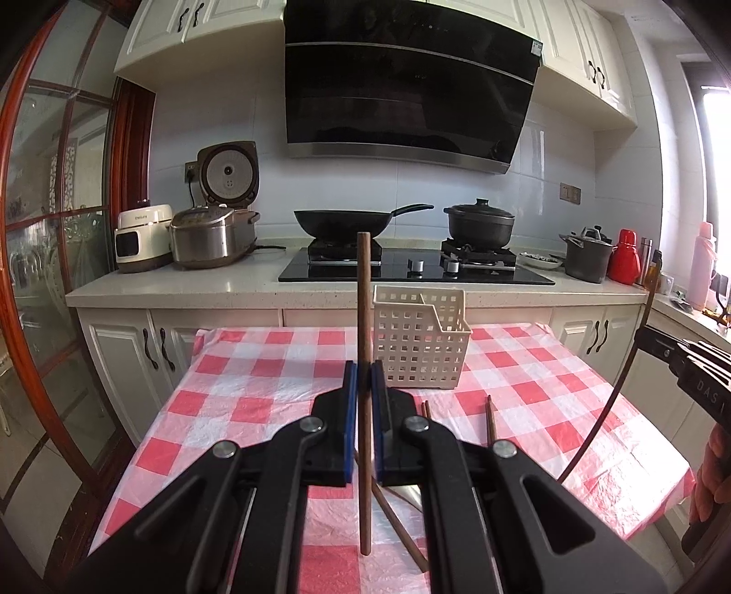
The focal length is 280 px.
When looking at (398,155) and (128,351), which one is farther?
(398,155)

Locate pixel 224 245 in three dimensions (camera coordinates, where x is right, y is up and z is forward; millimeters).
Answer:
(-423, 166, 770)

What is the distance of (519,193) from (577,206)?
44.2 cm

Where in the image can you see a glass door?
[40,273]

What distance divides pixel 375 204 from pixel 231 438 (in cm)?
100.9

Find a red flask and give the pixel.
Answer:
(623, 262)

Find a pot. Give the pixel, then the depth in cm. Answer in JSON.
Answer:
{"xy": [479, 223], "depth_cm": 79.6}

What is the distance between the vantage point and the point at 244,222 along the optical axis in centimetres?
84.6

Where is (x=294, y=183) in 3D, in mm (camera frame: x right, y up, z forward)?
(-282, 473, 1048)

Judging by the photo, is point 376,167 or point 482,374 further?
point 376,167

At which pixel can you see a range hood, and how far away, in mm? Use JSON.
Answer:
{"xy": [407, 82], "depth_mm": 738}

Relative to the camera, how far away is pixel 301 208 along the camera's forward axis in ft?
3.57

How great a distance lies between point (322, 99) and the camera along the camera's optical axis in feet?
2.54

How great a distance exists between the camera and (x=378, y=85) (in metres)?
0.75

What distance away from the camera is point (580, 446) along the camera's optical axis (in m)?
0.27

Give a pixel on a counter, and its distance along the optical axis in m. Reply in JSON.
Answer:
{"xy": [228, 286], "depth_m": 0.619}

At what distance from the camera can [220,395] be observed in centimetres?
38.8

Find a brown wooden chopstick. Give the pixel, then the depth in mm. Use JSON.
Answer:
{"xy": [364, 320], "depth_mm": 123}

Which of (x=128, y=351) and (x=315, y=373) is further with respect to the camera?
(x=128, y=351)

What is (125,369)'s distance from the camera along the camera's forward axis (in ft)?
2.09

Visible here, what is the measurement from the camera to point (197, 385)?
1.317 ft

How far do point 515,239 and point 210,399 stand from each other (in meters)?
1.37

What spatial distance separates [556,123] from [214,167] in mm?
1647
